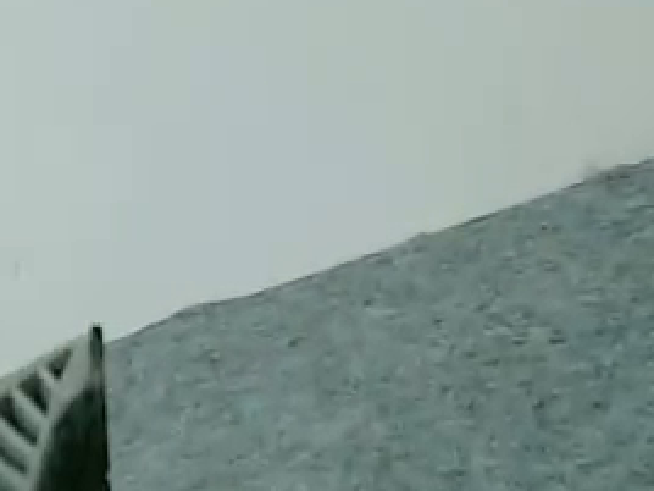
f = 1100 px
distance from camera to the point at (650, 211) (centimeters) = 44.3
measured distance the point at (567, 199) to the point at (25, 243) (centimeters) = 23.6
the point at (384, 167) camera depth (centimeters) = 47.9
